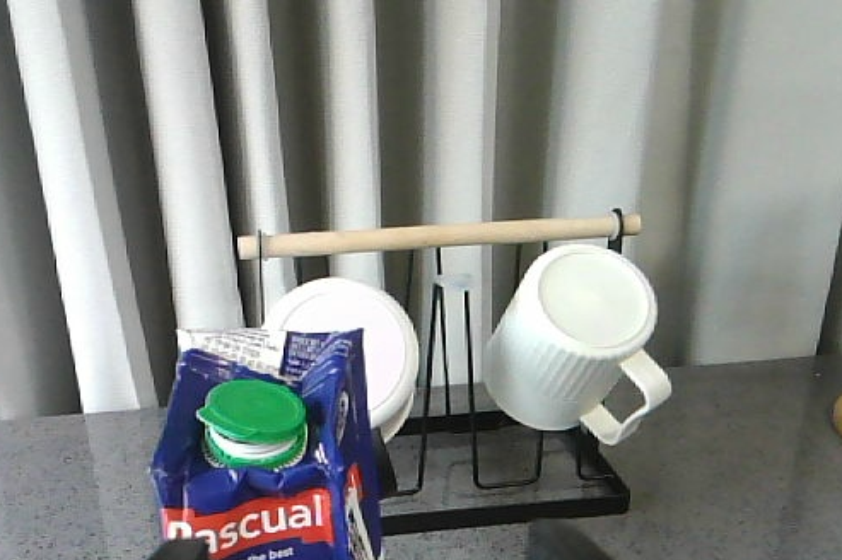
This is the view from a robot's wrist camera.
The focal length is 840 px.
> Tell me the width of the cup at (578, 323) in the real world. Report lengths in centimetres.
9.7 centimetres
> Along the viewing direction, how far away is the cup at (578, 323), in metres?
0.449 metres
